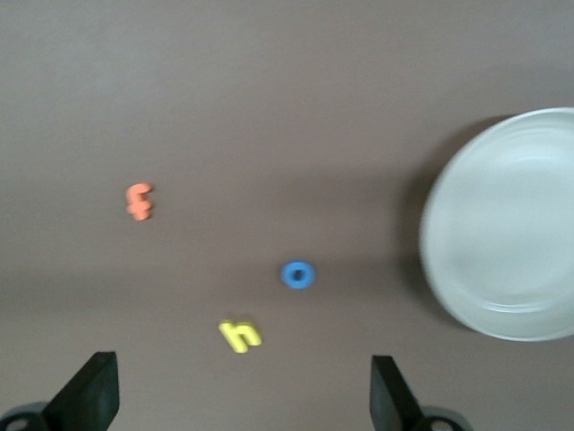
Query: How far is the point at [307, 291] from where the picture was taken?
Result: 387 millimetres
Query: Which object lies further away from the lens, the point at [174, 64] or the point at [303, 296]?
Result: the point at [303, 296]
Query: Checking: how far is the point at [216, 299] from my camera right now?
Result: 386 millimetres
